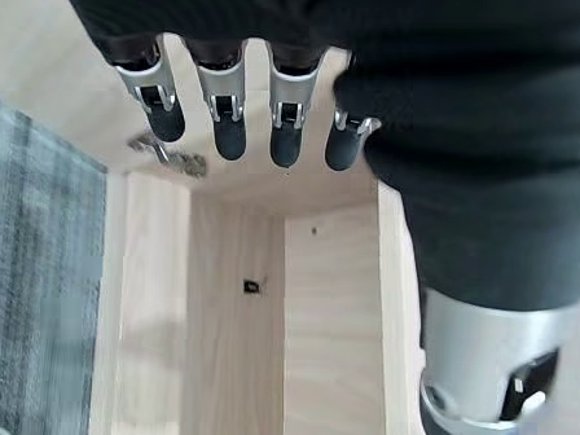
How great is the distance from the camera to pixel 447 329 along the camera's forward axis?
7.6cm

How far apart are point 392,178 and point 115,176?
58.4 centimetres

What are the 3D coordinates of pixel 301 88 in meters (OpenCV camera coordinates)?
(0.004, -0.046, 0.152)

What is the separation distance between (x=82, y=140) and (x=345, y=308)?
1.515 feet

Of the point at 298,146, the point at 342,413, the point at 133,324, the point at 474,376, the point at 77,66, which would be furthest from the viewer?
the point at 342,413

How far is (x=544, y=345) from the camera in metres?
0.070

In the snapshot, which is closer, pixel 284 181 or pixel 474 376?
pixel 474 376

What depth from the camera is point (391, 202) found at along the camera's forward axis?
0.328 meters

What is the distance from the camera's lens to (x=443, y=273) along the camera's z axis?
0.231 ft

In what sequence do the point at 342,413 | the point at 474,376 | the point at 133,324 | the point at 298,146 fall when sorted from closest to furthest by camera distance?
the point at 474,376 < the point at 298,146 < the point at 133,324 < the point at 342,413

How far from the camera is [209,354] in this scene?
606 millimetres

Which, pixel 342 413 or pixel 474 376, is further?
pixel 342 413

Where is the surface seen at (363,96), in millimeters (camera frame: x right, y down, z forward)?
(11, -19, 68)

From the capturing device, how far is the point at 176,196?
0.610 meters

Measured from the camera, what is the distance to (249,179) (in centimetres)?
58.4

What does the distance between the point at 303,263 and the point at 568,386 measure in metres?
0.403

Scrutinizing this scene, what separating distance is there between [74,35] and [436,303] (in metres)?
0.413

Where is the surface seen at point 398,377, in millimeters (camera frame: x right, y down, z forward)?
(78, 116, 291)

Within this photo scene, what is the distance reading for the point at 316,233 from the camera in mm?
721

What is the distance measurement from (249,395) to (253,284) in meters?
0.188

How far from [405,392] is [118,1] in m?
0.289

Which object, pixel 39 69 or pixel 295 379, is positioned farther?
pixel 295 379

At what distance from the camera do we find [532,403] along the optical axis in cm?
7.8
